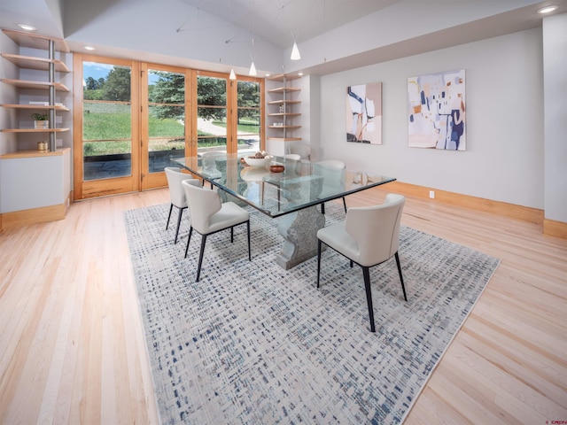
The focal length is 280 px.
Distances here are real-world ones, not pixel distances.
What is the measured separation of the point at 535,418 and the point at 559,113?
10.7 feet

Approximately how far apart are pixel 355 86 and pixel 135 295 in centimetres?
536

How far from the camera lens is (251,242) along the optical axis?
10.1ft

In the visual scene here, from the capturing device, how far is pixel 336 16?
450 cm

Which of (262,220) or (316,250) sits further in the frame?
(262,220)

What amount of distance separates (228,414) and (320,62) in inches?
219

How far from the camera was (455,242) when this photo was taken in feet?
10.2

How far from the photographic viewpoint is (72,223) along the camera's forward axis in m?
3.66

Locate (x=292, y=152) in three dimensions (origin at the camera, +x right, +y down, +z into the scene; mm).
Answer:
(218, -1399, 6609)

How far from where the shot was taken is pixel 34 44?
3.91 metres

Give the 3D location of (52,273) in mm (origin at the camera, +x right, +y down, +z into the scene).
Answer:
(-1982, 521, 2426)

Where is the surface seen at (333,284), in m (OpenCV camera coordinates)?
(0.40, 0.58, 2.27)

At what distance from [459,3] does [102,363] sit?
474 centimetres

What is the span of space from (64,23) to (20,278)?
353 centimetres

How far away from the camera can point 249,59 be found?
570 cm

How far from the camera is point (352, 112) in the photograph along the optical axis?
581 cm

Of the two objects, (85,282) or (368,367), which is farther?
(85,282)

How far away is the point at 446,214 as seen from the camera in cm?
405

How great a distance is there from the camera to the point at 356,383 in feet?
4.57

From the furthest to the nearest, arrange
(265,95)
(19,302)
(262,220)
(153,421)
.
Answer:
(265,95), (262,220), (19,302), (153,421)

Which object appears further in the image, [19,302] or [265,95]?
[265,95]

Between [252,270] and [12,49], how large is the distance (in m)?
4.43

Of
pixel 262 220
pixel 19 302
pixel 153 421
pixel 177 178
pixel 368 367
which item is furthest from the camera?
pixel 262 220
